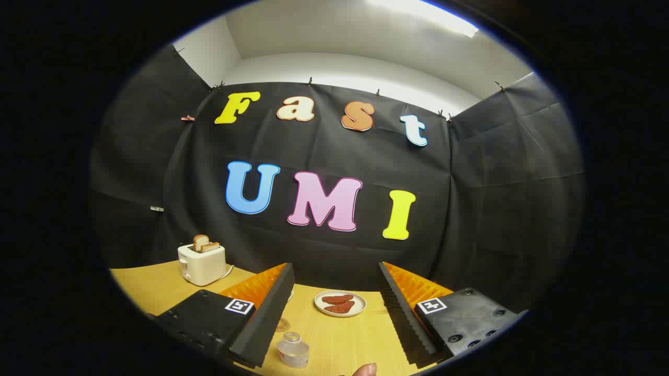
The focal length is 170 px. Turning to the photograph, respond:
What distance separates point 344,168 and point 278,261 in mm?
653

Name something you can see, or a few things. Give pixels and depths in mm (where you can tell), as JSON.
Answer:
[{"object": "white plate", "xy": [340, 303], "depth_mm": 518}, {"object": "person", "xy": [365, 369]}, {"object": "small clear bottle", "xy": [292, 351]}, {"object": "yellow wooden table", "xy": [157, 292]}, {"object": "small round coaster", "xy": [282, 325]}, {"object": "cream toaster", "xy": [202, 264], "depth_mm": 420}]

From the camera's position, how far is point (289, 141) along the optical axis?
2.871 feet

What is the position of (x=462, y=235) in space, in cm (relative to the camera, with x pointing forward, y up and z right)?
(72.6, -25.4, 66.9)

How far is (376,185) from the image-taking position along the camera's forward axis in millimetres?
860

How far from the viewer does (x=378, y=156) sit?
35.03 inches

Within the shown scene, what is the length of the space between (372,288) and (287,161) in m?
0.901

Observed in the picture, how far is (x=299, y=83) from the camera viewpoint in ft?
3.093

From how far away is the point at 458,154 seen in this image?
2.877 ft

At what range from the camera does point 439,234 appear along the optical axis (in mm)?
830

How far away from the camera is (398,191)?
0.857 m

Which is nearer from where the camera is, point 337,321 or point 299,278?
point 337,321

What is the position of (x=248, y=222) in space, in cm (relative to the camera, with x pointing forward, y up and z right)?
(80.3, -16.5, -47.8)

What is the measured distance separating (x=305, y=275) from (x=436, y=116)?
145.9 centimetres

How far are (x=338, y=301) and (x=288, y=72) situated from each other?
5.778 ft

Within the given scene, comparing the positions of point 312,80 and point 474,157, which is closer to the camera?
point 474,157

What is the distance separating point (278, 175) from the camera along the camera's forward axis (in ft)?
2.767

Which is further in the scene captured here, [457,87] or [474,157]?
[457,87]
